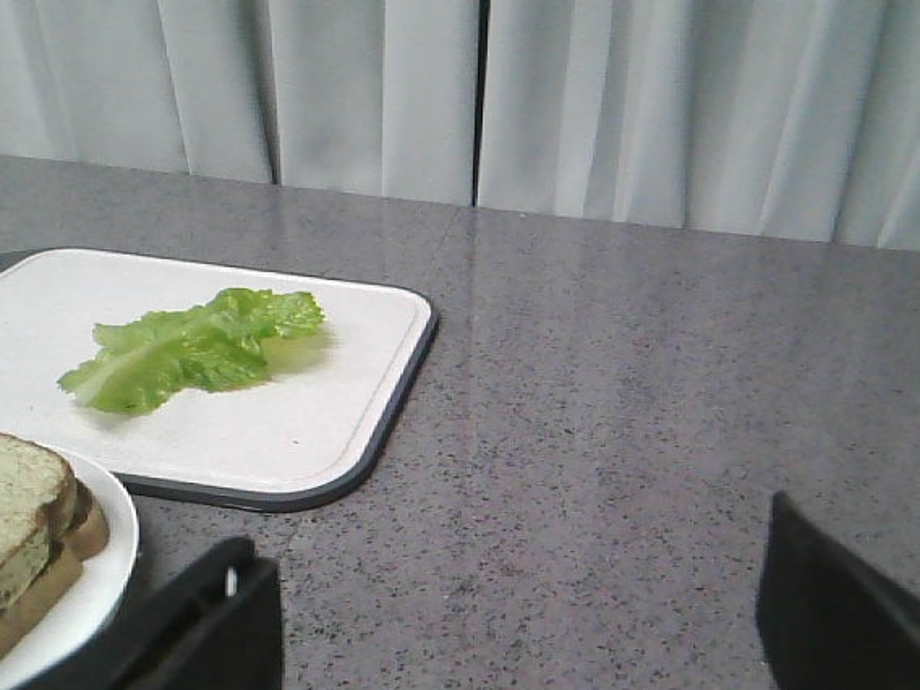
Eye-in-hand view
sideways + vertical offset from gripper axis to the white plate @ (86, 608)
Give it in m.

0.168 to the left / 0.130 down

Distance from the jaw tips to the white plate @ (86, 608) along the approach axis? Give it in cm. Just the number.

16.7

